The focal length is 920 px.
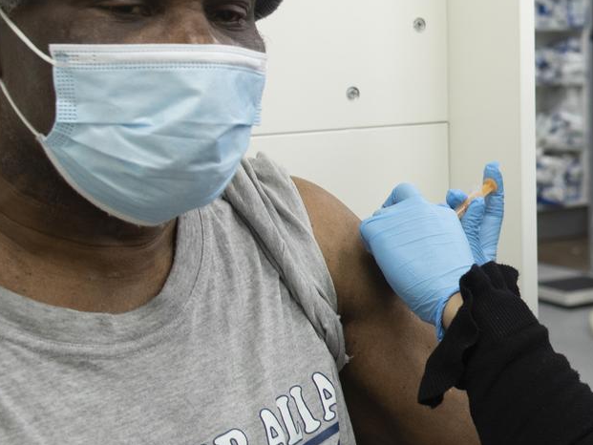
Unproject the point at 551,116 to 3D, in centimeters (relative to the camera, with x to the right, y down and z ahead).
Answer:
(187, -78, 665)

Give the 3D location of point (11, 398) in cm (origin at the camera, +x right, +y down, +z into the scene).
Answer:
(-29, 18, 96)

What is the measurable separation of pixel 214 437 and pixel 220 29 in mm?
471

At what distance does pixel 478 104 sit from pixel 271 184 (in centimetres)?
60

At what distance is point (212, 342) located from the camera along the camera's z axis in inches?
44.1

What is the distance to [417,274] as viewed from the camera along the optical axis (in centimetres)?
128

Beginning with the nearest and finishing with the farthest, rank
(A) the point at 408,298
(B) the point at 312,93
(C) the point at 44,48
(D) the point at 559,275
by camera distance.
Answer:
(C) the point at 44,48 < (A) the point at 408,298 < (B) the point at 312,93 < (D) the point at 559,275

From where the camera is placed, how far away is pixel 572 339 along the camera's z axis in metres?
4.60

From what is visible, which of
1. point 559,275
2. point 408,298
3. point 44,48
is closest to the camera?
point 44,48

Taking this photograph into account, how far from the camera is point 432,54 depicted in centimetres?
180

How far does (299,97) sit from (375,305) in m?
0.45

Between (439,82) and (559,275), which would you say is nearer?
(439,82)

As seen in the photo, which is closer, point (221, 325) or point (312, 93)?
point (221, 325)

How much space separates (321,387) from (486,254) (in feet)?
1.56

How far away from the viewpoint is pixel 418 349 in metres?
1.37

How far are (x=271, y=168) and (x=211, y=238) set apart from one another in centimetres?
18

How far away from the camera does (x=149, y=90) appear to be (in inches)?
38.7

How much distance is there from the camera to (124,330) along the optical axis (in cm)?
106

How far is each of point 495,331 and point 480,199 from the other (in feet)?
1.35

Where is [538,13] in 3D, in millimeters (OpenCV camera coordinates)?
(1684, -1457, 6325)

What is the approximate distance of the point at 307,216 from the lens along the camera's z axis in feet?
4.36

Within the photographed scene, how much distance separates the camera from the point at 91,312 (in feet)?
3.51
